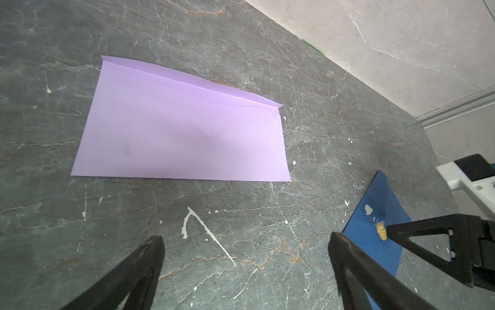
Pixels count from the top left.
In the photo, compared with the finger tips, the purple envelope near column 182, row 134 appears higher.
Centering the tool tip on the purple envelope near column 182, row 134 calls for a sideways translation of 2.8 in to the left.
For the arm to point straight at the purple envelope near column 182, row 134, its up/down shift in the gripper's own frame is 0.6 in up.
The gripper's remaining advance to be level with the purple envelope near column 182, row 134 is 4.4 in.
